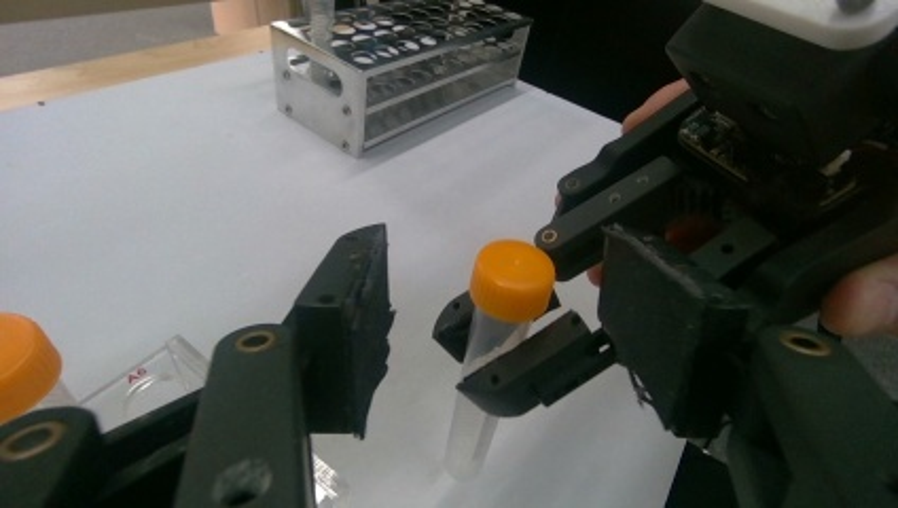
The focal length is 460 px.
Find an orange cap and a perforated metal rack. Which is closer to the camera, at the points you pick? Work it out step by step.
Orange cap: at (513, 278), depth ≈ 11.7 cm
Perforated metal rack: at (407, 58), depth ≈ 35.0 cm
Depths: 11.7 < 35.0
Answer: orange cap
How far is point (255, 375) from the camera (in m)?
0.065
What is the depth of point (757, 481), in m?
0.062
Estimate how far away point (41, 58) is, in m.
1.696
